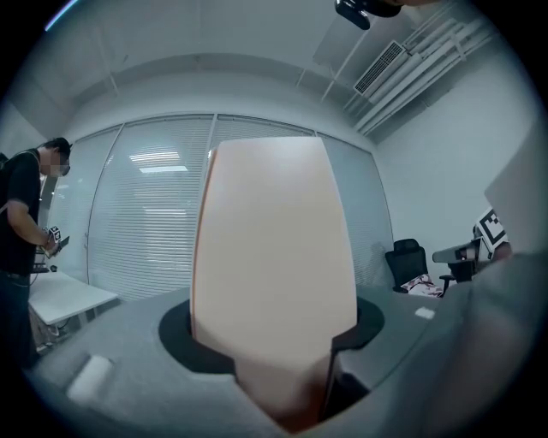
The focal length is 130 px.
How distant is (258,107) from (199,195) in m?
1.256

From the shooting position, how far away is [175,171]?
0.861 metres

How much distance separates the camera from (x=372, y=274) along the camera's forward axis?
3.855 feet

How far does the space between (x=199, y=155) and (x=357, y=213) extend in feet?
5.428

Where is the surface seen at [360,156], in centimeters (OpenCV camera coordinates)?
(128.2, -88.9, 157.8)

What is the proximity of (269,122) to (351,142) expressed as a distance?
4.008 ft

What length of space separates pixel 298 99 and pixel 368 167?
1.446m

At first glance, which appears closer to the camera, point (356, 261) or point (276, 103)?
point (356, 261)

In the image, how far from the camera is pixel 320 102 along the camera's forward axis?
1.663 metres

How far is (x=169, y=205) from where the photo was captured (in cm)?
79.7

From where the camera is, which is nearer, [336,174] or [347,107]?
[336,174]

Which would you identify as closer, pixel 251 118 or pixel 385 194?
pixel 251 118

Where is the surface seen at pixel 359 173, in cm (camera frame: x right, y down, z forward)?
(112.3, -58.1, 146.0)

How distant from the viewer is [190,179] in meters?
0.883

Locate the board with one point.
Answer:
(275, 265)

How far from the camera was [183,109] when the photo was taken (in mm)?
989

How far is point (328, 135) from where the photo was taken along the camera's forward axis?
1432 mm

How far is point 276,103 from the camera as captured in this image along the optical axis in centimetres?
135.4
